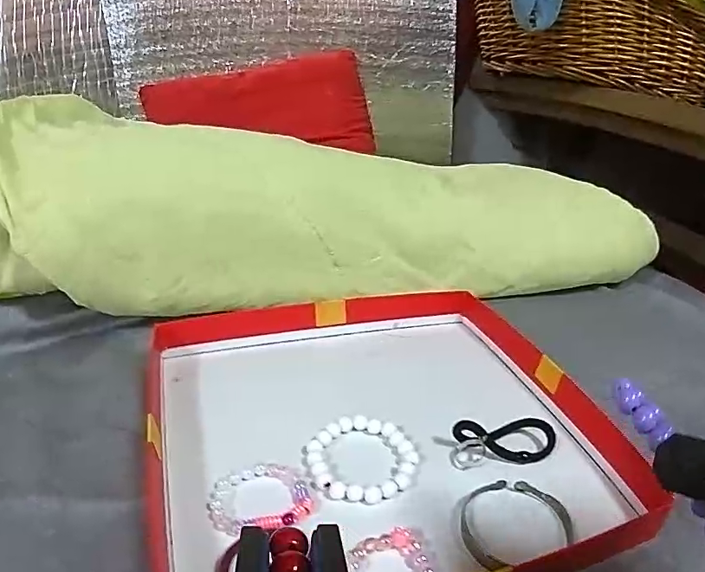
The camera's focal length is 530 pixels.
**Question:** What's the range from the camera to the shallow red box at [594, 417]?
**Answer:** Roughly 30.7cm.

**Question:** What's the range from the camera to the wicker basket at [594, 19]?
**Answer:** Roughly 69.0cm.

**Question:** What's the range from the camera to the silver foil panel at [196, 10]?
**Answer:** Roughly 89.4cm.

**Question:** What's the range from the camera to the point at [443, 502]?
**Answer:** Roughly 26.5cm.

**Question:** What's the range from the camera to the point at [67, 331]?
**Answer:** Roughly 45.2cm.

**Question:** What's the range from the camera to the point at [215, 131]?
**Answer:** Roughly 50.2cm.

